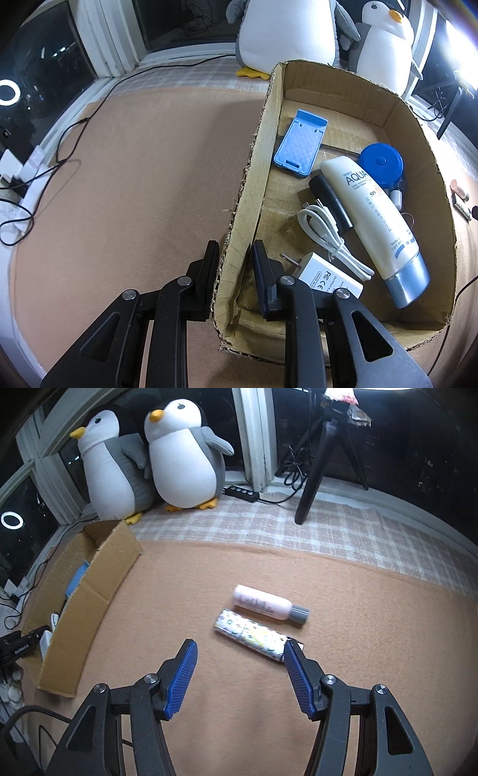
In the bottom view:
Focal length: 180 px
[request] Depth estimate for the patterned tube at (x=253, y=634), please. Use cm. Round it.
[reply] Its depth is about 16 centimetres.
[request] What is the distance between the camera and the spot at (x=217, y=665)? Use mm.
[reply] Around 157 millimetres.
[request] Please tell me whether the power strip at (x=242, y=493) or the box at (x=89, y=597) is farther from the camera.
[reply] I think the power strip.
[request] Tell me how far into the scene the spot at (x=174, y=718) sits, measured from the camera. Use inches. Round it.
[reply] 5 inches, roughly.
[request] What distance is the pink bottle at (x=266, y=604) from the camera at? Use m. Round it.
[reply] Roughly 0.16 metres.
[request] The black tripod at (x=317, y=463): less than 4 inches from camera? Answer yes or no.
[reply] no
